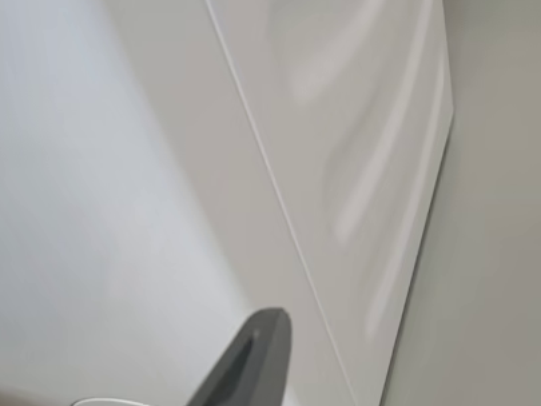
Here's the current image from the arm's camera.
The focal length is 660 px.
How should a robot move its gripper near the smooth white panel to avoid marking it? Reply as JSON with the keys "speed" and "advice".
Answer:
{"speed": "slow", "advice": "Approach gently and avoid scraping the gripper tip along the panel."}
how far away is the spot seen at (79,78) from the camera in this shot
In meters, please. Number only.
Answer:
0.205
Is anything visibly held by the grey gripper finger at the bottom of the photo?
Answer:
No, nothing can be seen held by the gripper finger.
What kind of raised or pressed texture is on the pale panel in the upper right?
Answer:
Smooth, curved ridges
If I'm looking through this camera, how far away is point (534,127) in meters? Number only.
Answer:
0.640
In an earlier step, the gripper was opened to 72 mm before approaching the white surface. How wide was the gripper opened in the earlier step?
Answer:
The gripper was opened to 72 mm.
